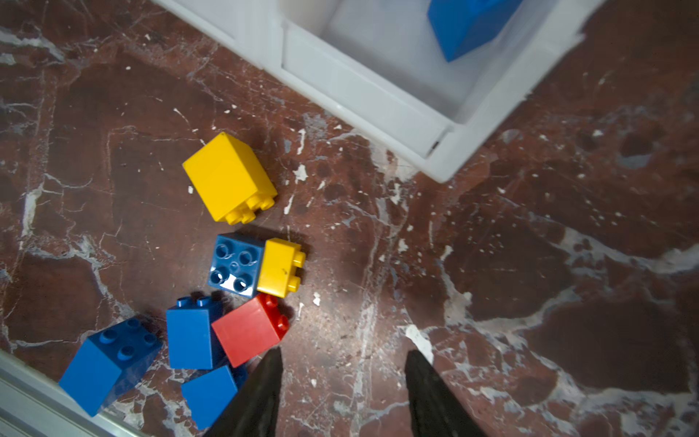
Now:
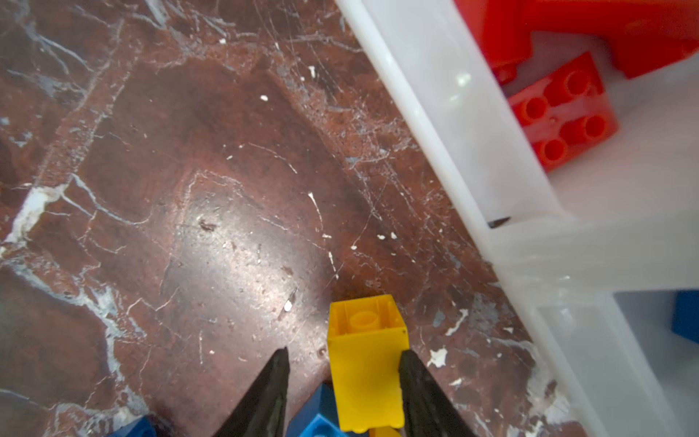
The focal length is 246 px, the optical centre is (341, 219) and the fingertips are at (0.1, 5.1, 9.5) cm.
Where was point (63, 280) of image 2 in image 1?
[58, 245]
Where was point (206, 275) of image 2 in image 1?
[135, 195]
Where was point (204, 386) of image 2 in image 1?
[161, 276]
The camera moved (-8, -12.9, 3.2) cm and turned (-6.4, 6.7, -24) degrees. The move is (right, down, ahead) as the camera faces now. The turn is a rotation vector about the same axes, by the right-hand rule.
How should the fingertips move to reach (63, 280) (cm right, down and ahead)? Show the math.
Match in image 1: (58, 245)
Lens distortion: small
Corrected for the turn = (58, 245) rotated by (6.4, -6.7, 24) degrees = (-4, 74)
Disparity in y = 74 - 280 = -206 px
Pixels from centre = 74 - 219 = -145 px
Depth = (focal length * move down - pixels from centre * move ahead) / disparity = (246 * (-12.9) - (-145) * 3.2) / (-206) = (-3173.4 - (-464)) / (-206) = -2709.4 / (-206) = 13.2 cm
Right of the camera ≈ -15.0 cm
Down from the camera ≈ 3.1 cm
From the fingertips = (right, down, depth) - fingertips = (-15.0, 3.1, 13.2) - (0.1, 5.1, 9.5) = (-15.1, -2.0, 3.7) cm
Between the fingers? no
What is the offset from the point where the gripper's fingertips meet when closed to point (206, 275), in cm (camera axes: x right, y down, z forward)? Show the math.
Match in image 1: (135, 195)
Lens distortion: small
Corrected for the turn = (135, 195) rotated by (6.4, -6.7, 24) degrees = (111, 61)
Disparity in y = 61 - 275 = -214 px
Pixels from centre = 61 - 219 = -158 px
Depth = (focal length * move down - pixels from centre * move ahead) / disparity = (246 * (-12.9) - (-158) * 3.2) / (-214) = (-3173.4 - (-505.6)) / (-214) = -2667.8 / (-214) = 12.5 cm
Right of the camera ≈ -6.9 cm
Down from the camera ≈ 2.6 cm
From the fingertips = (right, down, depth) - fingertips = (-6.9, 2.6, 12.5) - (0.1, 5.1, 9.5) = (-7.0, -2.5, 3.0) cm
Between the fingers? no
